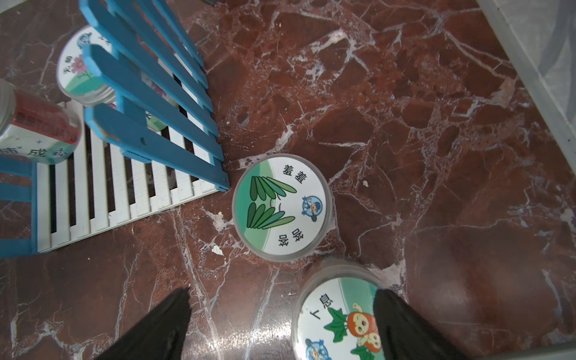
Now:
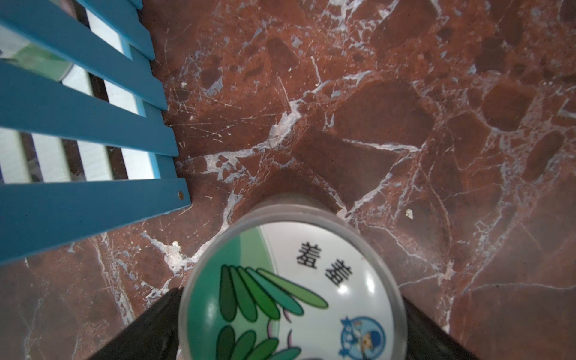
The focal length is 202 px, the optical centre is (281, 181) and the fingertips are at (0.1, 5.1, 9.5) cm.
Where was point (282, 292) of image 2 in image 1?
[277, 186]
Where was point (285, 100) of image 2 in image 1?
[283, 124]
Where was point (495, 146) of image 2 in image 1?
[414, 137]
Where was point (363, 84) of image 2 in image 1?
[328, 112]
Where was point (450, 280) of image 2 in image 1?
[400, 226]
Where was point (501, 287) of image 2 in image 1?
[438, 229]
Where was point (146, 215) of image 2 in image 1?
[205, 192]
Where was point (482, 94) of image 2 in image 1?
[400, 109]
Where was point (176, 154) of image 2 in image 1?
[222, 159]
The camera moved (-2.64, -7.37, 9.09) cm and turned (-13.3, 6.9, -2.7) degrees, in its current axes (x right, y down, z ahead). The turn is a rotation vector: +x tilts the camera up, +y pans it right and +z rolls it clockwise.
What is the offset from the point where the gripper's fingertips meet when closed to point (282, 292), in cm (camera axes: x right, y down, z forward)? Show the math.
Match in image 1: (277, 186)
Lens distortion: small
Corrected for the turn = (277, 186) rotated by (13.3, -6.9, 2.7) degrees = (253, 137)
Disparity in y = 137 - 292 = -155 px
Pixels from centre = 137 - 181 = -44 px
Depth = (focal length × move down - pixels from centre × move ahead) / disparity = (202 × (-7.37) - (-44) × 9.09) / (-155) = (-1488.74 - (-399.96)) / (-155) = -1088.78 / (-155) = 7.0 cm
Right of the camera ≈ 0.1 cm
Down from the camera ≈ 3.6 cm
Offset = (right, down, depth) - fingertips = (0.1, 3.6, 7.0) - (0.1, 5.1, 9.5) = (0.0, -1.5, -2.5) cm
Is that point where the fingertips would close? no
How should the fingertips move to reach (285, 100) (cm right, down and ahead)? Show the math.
Match in image 1: (283, 124)
Lens distortion: small, but non-square pixels can throw off triangulation
Depth by eye ≈ 15.7 cm
Right of the camera ≈ 0.3 cm
Down from the camera ≈ -5.9 cm
Offset = (right, down, depth) - fingertips = (0.3, -5.9, 15.7) - (0.1, 5.1, 9.5) = (0.2, -11.0, 6.2) cm
Is that point where the fingertips would close? no
